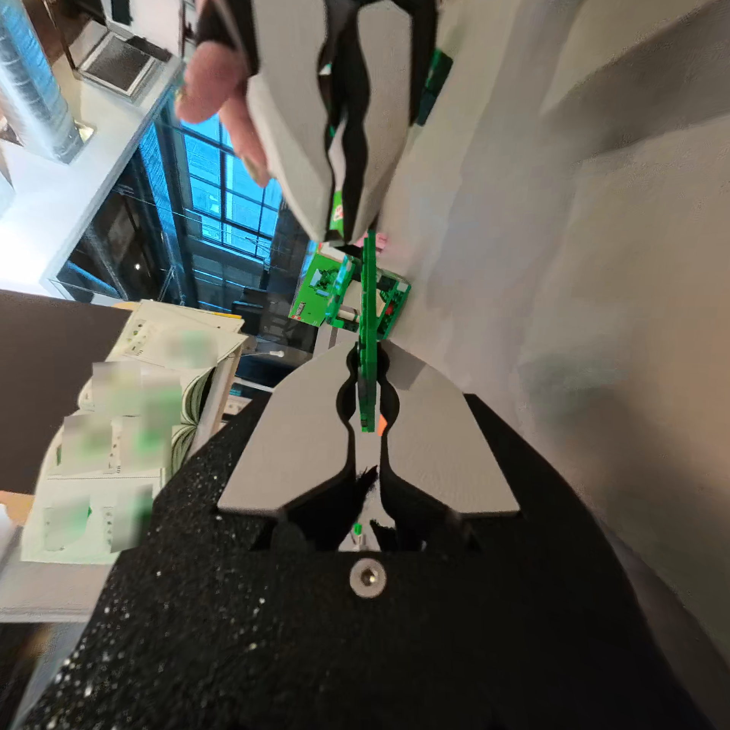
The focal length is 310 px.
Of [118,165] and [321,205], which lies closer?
[321,205]

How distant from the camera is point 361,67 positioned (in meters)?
0.118

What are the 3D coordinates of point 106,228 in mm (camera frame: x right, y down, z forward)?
(-3090, -1635, 3663)

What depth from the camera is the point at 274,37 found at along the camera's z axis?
10.2 cm

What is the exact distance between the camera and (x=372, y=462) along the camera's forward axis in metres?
0.275

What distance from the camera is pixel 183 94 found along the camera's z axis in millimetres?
113

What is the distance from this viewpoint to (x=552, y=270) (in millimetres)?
148

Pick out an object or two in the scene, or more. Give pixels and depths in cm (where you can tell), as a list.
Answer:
- green lego box [314, 292]: 59.8 cm
- partly built green model [389, 304]: 31.9 cm
- open instruction booklet [130, 434]
- white table [533, 276]: 15.7 cm

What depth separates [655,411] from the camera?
97 millimetres

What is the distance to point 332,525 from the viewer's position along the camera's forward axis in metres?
0.075

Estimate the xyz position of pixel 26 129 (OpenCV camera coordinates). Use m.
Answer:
(-2.502, -1.742, 2.261)

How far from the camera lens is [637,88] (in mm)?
131

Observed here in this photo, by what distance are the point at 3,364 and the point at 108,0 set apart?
4.467m

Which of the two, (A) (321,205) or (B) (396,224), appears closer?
(A) (321,205)

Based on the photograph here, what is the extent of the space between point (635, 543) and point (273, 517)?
0.353 feet

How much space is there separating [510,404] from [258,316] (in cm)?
503.0

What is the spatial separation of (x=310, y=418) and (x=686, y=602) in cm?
11.0

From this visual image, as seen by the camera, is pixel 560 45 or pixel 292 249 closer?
pixel 560 45
